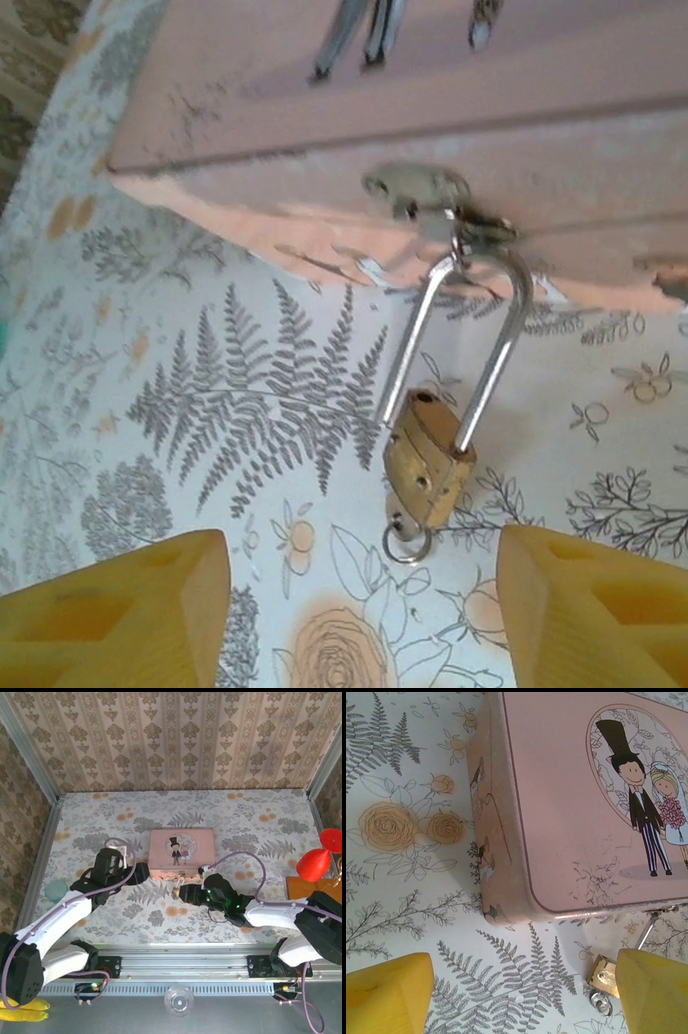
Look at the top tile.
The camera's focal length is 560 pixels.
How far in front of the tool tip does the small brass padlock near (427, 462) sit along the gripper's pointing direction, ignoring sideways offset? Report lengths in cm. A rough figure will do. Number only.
5
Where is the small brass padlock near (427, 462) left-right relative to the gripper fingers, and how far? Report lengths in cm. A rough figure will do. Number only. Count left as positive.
-2
